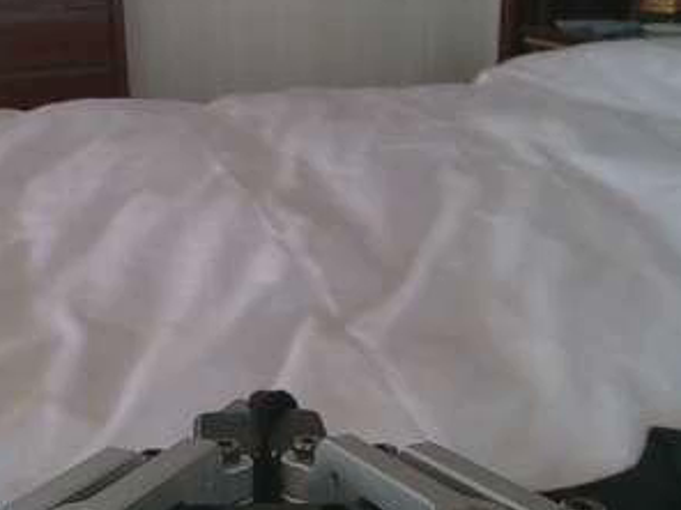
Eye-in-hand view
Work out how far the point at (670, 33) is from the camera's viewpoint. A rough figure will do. Around 2.32 metres
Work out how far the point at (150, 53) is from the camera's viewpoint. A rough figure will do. Around 3.34 metres
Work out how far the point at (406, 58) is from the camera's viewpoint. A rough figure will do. Around 3.70 metres
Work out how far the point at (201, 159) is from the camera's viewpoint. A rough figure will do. Around 1.02 metres
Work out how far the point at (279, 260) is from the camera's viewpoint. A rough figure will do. Around 0.73 metres
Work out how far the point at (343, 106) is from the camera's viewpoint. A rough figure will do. Around 1.34 metres
